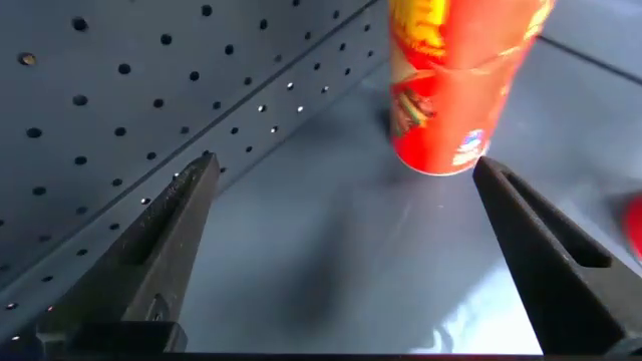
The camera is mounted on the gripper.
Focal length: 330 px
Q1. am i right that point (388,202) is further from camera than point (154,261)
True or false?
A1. true

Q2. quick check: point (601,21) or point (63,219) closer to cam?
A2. point (63,219)

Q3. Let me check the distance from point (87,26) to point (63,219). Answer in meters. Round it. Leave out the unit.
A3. 0.11

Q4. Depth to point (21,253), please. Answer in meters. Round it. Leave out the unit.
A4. 0.18

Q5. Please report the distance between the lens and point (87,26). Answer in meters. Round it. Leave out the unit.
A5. 0.13

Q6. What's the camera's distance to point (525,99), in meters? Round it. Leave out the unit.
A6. 0.23

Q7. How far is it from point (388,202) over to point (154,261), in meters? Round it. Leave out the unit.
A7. 0.17

